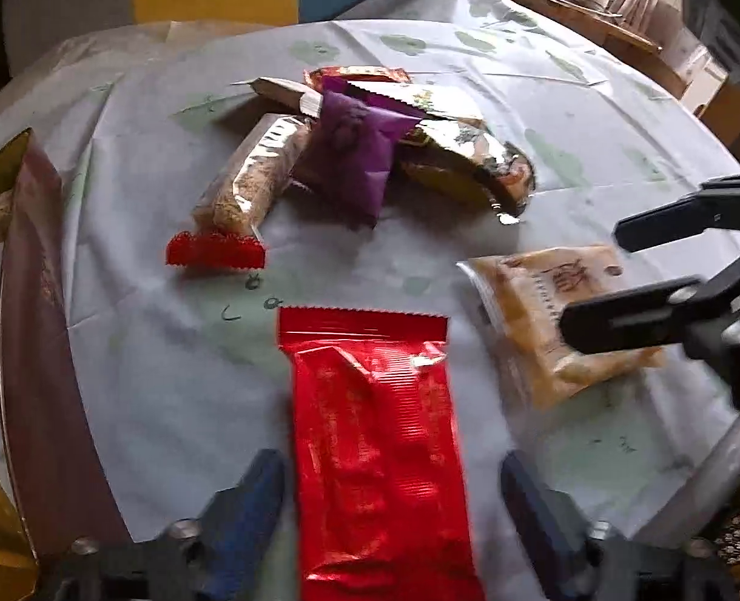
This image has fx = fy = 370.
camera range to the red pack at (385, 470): 0.106 m
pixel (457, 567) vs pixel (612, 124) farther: Pixel (612, 124)
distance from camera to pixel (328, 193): 0.180 m
